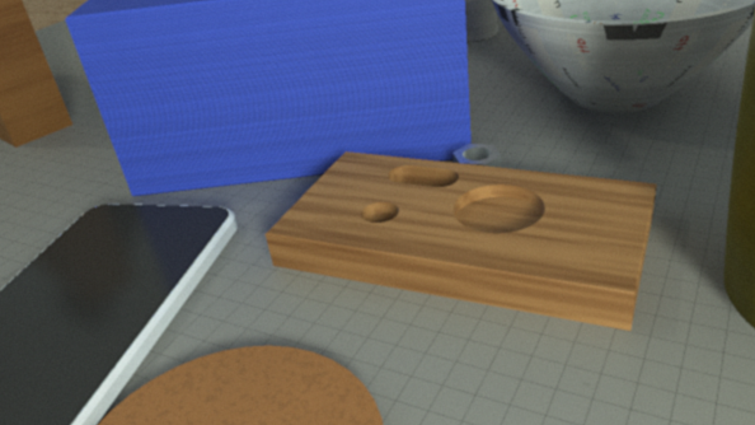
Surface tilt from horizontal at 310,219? 0°.
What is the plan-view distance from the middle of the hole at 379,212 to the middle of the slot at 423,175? 0.031 m.
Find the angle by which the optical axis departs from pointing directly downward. 58°.
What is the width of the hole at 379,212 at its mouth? 0.015 m.
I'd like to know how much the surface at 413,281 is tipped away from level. 90°.
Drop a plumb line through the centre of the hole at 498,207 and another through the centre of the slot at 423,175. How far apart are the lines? 0.040 m.
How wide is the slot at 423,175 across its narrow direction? 0.015 m.
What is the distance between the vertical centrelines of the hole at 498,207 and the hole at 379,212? 0.045 m.
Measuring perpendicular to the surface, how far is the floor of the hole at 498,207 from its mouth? 0.006 m.
